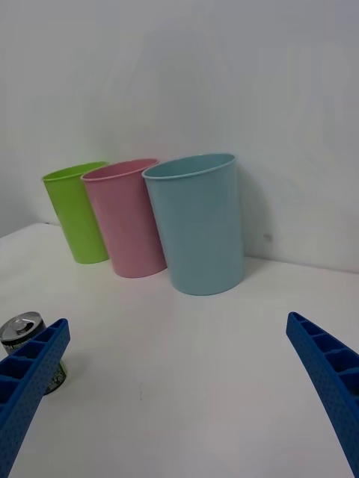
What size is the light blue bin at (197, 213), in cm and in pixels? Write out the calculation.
Physical size ≈ 26.5 cm
Edge pixels: (187, 157), (205, 294)
Size in the image = √((205 - 187)² + (294 - 157)²) = 138 px
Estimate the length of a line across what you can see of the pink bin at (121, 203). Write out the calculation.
Physical size ≈ 26.5 cm
Edge pixels: (119, 162), (139, 276)
Size in the image = √((139 - 119)² + (276 - 162)²) = 116 px
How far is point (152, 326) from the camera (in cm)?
48.1
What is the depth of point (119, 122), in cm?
67.4
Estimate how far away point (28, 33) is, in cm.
71.9
